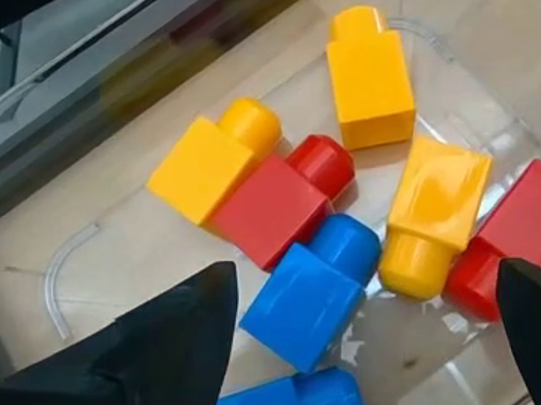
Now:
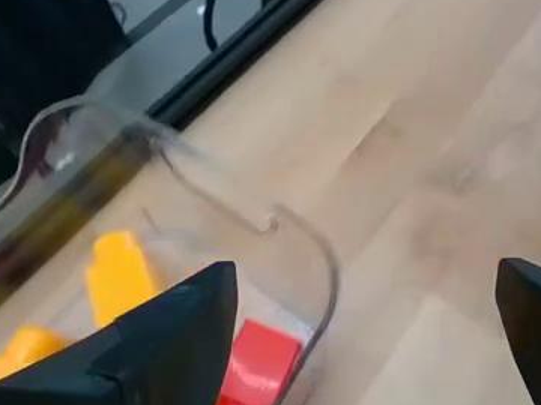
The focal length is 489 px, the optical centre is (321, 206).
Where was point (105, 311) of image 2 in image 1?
[350, 102]
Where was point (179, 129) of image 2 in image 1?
out of view
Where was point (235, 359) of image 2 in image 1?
[514, 204]
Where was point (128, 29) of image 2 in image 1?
out of view
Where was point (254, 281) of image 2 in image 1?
[518, 113]
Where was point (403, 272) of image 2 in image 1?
out of view
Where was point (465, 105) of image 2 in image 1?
out of view
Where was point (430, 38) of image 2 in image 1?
out of view
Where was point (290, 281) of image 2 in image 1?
out of view
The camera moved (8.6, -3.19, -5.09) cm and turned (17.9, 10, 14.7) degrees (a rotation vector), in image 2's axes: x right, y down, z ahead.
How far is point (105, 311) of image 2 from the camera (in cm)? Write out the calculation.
Same point in image 1: (350, 102)
Lens distortion: small
Without the rotation = (350, 102) rotated by (-17.9, -10, -14.7) degrees = (257, 262)
Disparity in x = 257 - 105 = 152 px
Pixels from centre = 257 - 321 = -64 px
Depth = (focal length × move right - pixels from centre × move ahead) / disparity = (489 × 8.6 - (-64) × (-5.09)) / 152 = (4205.4 - 325.76) / 152 = 3879.64 / 152 = 25.5 cm
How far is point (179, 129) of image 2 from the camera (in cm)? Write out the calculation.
Same point in image 1: out of view, so can't triangulate
Depth by eye ≈ 35.4 cm
